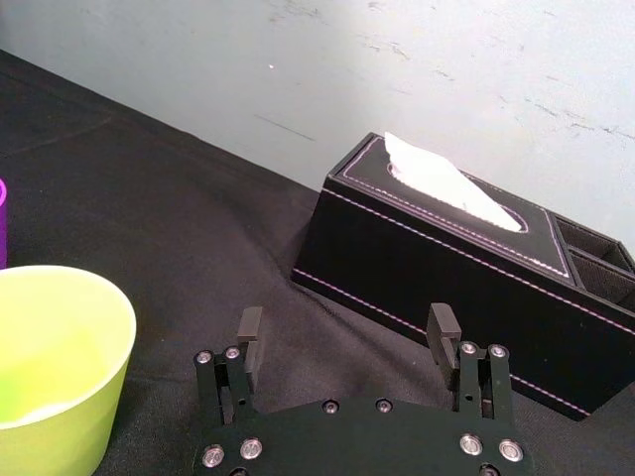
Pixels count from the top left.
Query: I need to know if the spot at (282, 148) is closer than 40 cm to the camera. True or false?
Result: False.
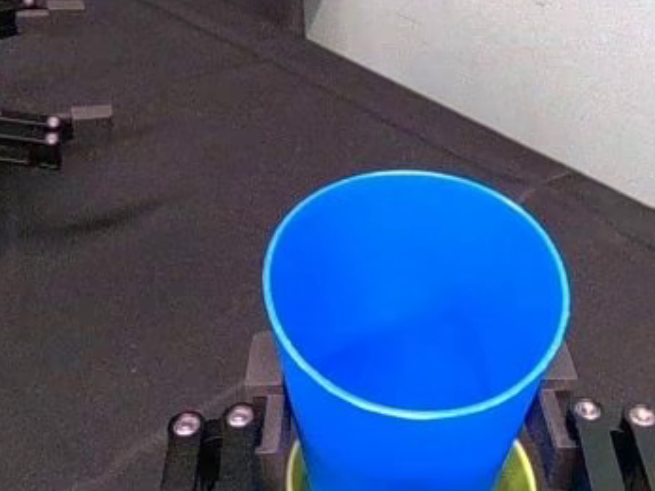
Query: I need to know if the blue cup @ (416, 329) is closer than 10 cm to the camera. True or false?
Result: False.
